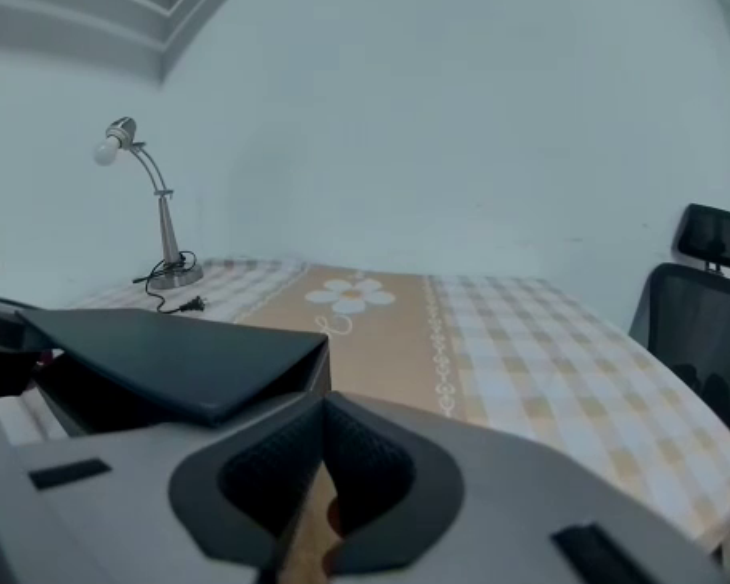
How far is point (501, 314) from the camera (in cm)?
41.1

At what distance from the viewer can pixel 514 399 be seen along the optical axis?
230mm

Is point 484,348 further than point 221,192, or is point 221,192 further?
point 221,192

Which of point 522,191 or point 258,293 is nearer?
point 258,293

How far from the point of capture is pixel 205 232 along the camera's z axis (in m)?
0.683

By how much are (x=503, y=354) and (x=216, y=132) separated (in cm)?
89.2

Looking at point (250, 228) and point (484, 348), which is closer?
point (484, 348)

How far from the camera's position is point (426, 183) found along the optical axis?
55.6cm

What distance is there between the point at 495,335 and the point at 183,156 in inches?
38.95

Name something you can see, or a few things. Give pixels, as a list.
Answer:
- lid (180, 344)

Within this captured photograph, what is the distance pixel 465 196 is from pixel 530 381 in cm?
45.2

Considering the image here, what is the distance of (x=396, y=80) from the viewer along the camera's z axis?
1.553 ft

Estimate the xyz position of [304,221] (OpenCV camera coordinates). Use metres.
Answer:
(-0.162, -0.195, 0.630)

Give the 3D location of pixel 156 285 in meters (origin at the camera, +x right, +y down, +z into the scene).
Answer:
(-0.526, -0.008, 0.473)

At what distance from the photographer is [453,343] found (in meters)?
0.332

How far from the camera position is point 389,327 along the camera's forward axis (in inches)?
14.55

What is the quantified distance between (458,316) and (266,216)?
0.563 meters

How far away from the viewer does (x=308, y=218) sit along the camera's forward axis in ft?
2.050
